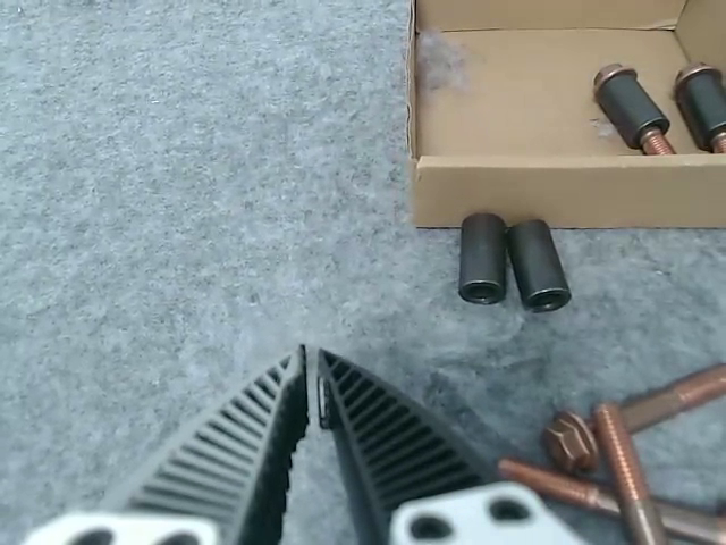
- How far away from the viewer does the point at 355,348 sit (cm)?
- The depth is 18.8 centimetres.
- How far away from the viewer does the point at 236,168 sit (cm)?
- The depth is 23.7 centimetres.
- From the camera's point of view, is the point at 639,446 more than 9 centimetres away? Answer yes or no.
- yes
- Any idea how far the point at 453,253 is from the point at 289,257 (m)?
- 0.066 metres or so.
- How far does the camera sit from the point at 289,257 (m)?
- Looks like 0.210 metres.
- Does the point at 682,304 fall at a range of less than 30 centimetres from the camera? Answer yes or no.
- yes
